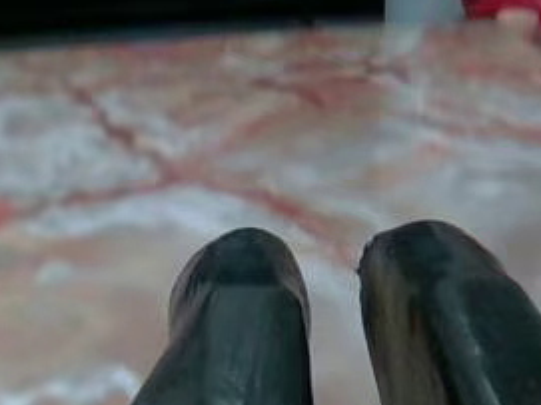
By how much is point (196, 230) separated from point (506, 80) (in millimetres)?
310

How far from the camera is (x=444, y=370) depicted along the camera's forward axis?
6.9 cm

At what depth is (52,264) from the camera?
0.366m

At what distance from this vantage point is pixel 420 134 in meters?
0.500

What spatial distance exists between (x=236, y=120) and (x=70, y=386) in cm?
28.9

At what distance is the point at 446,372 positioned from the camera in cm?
6.9

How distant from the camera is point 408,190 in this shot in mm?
425

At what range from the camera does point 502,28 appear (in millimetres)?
740

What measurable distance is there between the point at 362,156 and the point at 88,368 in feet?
0.766

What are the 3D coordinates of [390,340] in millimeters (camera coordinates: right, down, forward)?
(13, 16, 89)

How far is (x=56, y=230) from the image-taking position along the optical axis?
40.1 centimetres

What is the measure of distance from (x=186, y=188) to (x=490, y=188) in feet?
0.530

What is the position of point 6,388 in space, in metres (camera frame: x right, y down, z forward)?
(-0.097, 0.069, 0.283)

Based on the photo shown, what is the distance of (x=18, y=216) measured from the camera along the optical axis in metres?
0.417

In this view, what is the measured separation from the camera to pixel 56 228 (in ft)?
1.315

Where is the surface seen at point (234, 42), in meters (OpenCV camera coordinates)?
(-0.034, -0.144, 0.741)
